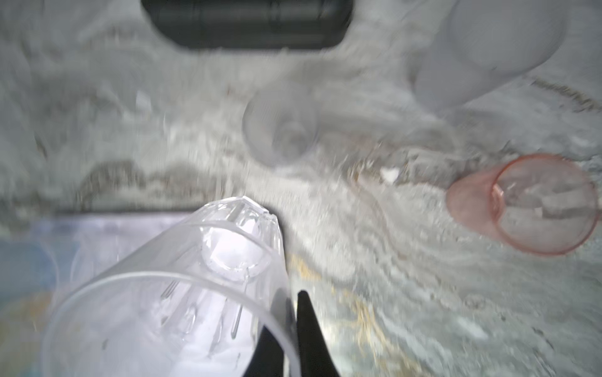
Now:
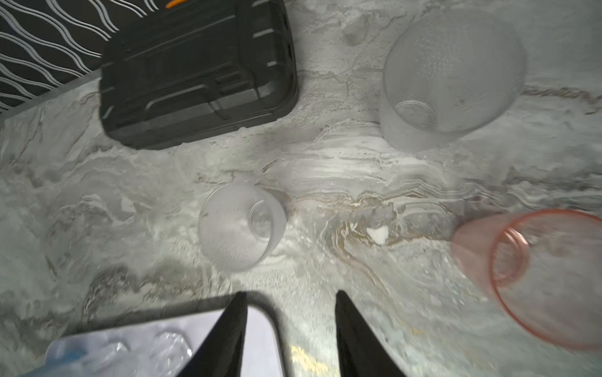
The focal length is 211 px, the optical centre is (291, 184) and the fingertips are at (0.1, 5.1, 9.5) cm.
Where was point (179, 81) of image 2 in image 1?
out of view
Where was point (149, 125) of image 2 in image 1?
[198, 13]
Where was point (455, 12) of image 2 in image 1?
out of view
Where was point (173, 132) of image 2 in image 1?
[217, 31]
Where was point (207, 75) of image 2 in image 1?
out of view
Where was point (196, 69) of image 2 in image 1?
out of view
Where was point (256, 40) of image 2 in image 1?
out of view
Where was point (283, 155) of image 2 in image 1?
[319, 88]
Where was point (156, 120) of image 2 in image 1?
[208, 8]
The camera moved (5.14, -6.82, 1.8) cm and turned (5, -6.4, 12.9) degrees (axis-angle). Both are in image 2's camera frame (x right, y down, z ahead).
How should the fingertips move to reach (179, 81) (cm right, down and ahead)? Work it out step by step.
Match in image 1: out of view, so can't triangulate
Depth by eye ≈ 23.3 cm
Right of the camera ≈ -12.4 cm
Down from the camera ≈ -10.6 cm
From the fingertips = (right, down, depth) - fingertips = (-12.4, -10.6, 23.3) - (0.1, 5.1, 9.5) = (-12.5, -15.7, 13.8) cm
Would closing now pinch that exact spot? no
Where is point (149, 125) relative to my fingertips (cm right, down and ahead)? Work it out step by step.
Match in image 1: (198, 13)
Lens distortion: small, but non-square pixels can throw off triangulation
Depth by eye ≈ 24.2 cm
Right of the camera ≈ -16.3 cm
Down from the camera ≈ -6.2 cm
From the fingertips = (right, down, depth) - fingertips = (-16.3, -6.2, 24.2) - (0.1, 5.1, 9.5) = (-16.4, -11.3, 14.7) cm
Would closing now pinch that exact spot? no
